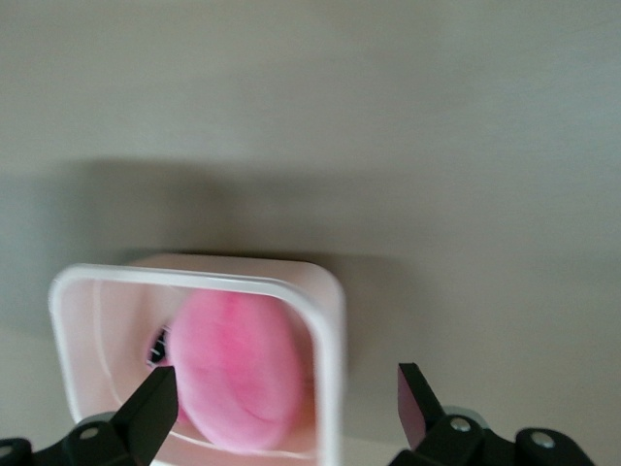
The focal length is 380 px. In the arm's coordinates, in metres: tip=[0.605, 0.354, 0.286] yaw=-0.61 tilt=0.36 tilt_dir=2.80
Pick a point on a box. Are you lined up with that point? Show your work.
Box: at (107, 308)
Going straight down, the gripper lands at: (386, 238)
Error right in the picture ≈ -0.326 m
Error up in the picture ≈ -0.091 m
Picture right, in the arm's axes = (cos(yaw), sin(yaw)) = (cos(-0.61), sin(-0.61)) = (0.820, -0.573)
Picture up, in the arm's axes = (-sin(yaw), cos(yaw)) = (0.573, 0.820)
Move = error right * picture right + error up * picture up = -0.326 * (0.820, -0.573) + (-0.091) * (0.573, 0.820) = (-0.319, 0.112) m
Target = tip + move = (0.605, 0.354) + (-0.319, 0.112) = (0.286, 0.466) m
Distance to move = sqrt((-0.319)^2 + 0.112^2) = 0.338 m
Lined up (within 0.02 m)? 0.338 >= 0.02, so no
